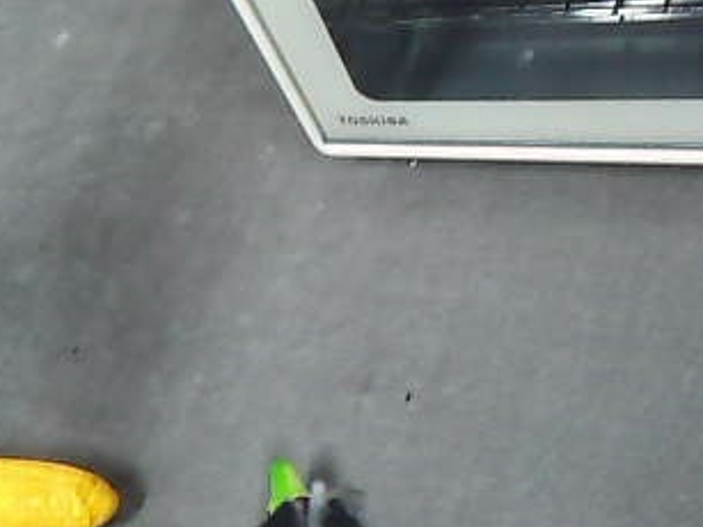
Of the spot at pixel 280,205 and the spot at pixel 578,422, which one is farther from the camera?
the spot at pixel 280,205
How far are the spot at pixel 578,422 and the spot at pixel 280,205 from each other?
0.228 m
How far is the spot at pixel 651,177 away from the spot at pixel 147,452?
0.305 m
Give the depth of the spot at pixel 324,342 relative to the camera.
0.556 m
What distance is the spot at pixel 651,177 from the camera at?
0.548 m
